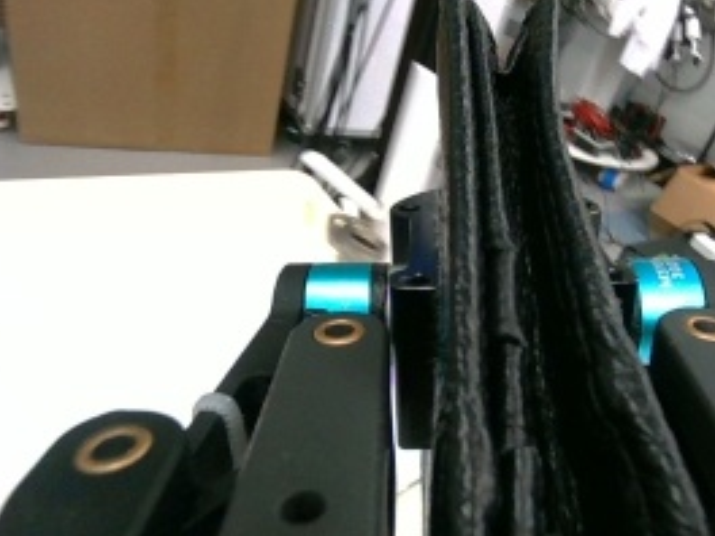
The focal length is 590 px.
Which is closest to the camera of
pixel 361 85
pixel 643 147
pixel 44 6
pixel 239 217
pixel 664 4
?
pixel 239 217

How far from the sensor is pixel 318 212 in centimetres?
64.6

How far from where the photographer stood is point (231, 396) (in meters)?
0.077

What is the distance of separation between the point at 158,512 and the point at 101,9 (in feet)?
6.404

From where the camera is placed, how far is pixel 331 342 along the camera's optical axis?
76mm

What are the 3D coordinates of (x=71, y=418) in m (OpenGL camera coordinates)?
(-0.171, -0.091, -0.383)

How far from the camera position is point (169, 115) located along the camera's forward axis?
1989mm

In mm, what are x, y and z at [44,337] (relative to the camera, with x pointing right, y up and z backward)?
(-209, -47, -432)

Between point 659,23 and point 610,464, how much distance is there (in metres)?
2.824

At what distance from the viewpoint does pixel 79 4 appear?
171.5 centimetres

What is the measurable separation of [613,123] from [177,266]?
119.09 inches

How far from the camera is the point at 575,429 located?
0.065 metres

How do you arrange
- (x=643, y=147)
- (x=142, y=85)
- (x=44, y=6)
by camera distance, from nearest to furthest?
1. (x=44, y=6)
2. (x=142, y=85)
3. (x=643, y=147)

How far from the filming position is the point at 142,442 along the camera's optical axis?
0.064 meters

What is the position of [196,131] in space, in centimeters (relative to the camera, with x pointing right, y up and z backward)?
(-52.3, 45.4, -205.5)

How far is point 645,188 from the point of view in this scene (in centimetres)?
280.6

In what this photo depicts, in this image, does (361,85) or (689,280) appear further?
(361,85)

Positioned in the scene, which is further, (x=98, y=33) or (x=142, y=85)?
(x=142, y=85)

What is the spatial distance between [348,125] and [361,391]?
2156 millimetres

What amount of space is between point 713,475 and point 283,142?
2.342 metres

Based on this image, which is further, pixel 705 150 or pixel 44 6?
pixel 705 150

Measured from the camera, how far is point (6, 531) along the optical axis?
0.056 m

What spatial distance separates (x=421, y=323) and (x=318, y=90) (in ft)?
6.916
